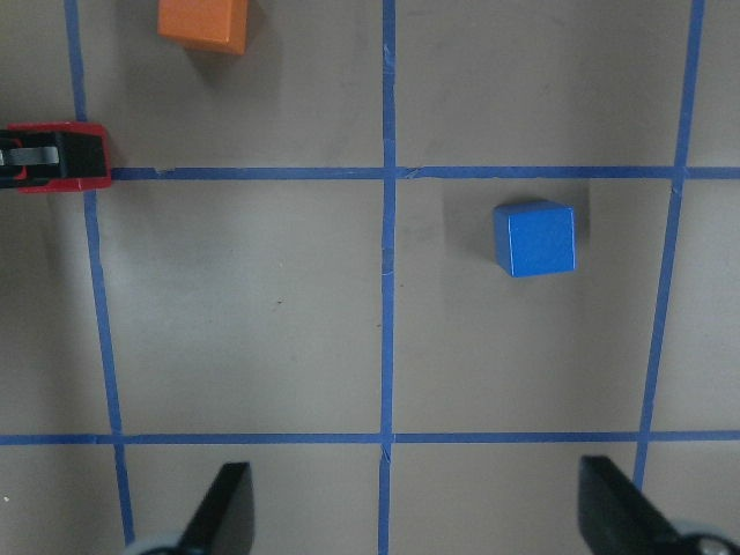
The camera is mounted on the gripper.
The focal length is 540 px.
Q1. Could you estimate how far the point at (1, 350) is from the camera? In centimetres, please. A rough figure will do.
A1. 47 cm.

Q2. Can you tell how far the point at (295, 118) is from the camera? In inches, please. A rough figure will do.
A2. 17 in.

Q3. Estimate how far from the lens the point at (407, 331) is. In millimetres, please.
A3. 472 mm.

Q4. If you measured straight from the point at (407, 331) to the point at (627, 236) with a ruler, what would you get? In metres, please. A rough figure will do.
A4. 0.20 m.

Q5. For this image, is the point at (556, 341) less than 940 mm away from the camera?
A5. Yes.

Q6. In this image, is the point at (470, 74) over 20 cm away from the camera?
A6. Yes.

